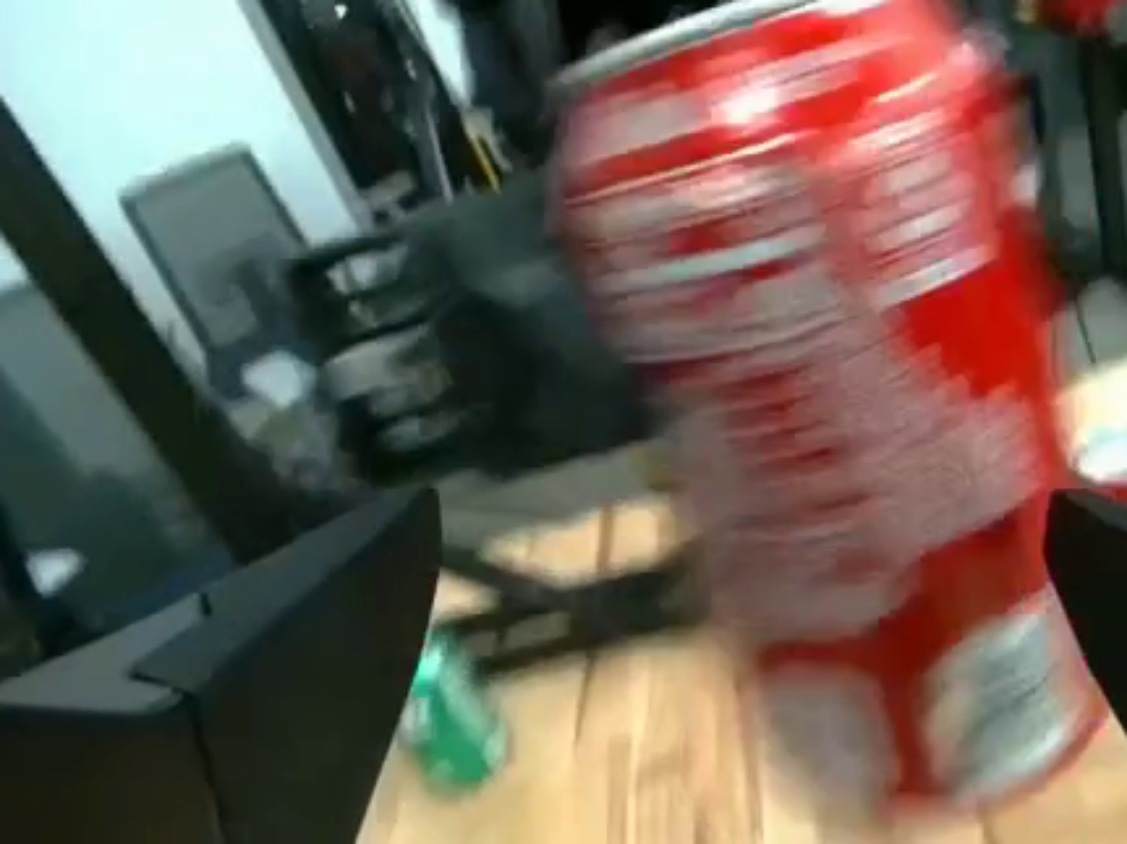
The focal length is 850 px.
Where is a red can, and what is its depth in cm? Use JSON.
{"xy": [806, 252], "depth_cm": 10.7}
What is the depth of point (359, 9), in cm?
328.3
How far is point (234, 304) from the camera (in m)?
3.146
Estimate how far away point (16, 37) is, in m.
2.712
